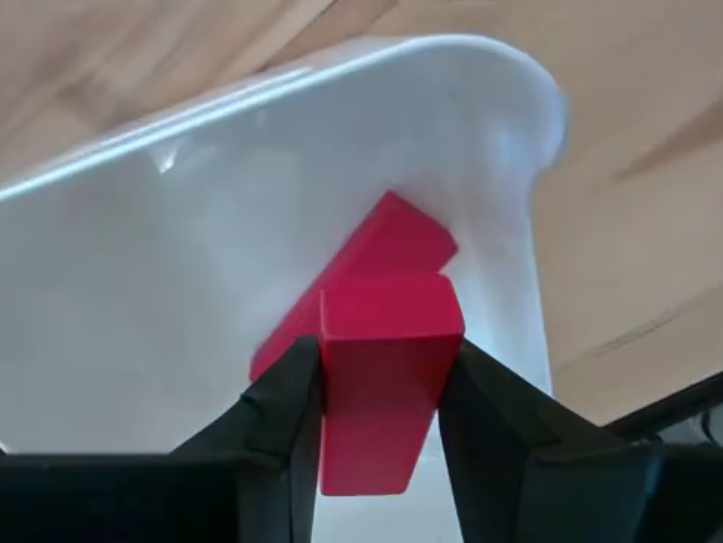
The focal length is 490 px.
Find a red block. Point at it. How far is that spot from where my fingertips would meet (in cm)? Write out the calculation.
Where the fingertips would meet: at (379, 361), depth ≈ 11.0 cm
Red block: at (393, 326), depth ≈ 8.7 cm
Ahead = object depth - fingertip depth = 8.7 - 11.0 = -2.3 cm
Right of the fingertips ≈ 0.0 cm
Down from the fingertips ≈ -1.0 cm
Total distance = √(ahead² + right² + down²) = √((-2.3)² + 0.0² + (-1.0)²) = 2.5 cm
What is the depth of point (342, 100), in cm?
16.0
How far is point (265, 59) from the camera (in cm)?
15.3
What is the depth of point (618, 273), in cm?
20.2
